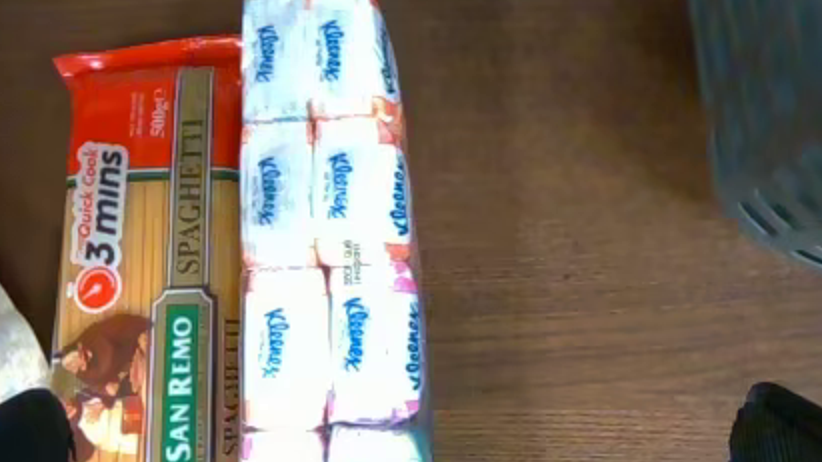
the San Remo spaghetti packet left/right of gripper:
left
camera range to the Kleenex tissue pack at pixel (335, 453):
21.0 centimeters
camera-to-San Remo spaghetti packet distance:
26.9 centimeters
